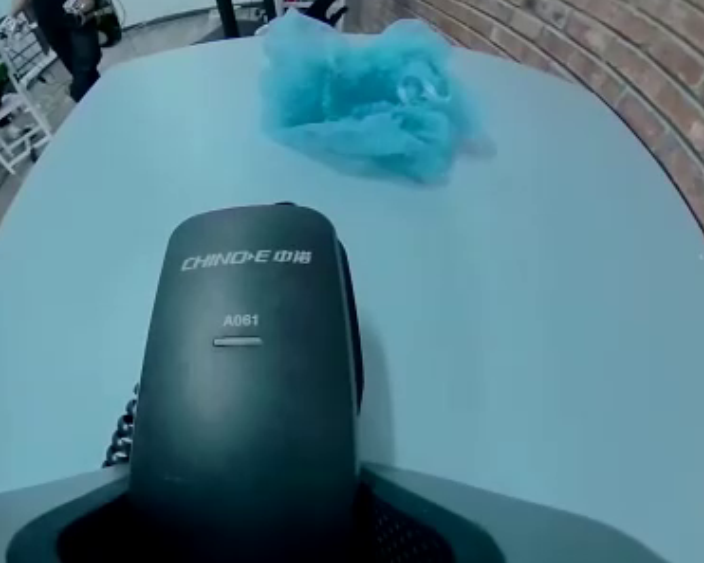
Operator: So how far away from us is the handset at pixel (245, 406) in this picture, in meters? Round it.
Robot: 0.07 metres
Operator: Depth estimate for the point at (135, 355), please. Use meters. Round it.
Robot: 0.10 metres
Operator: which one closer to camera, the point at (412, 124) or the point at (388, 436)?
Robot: the point at (388, 436)
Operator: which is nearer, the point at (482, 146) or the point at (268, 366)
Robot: the point at (268, 366)
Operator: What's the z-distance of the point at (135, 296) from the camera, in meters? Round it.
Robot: 0.11 metres
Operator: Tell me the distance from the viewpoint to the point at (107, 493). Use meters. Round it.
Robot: 0.05 metres
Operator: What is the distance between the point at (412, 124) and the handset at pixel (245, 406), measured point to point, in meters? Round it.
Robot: 0.18 metres
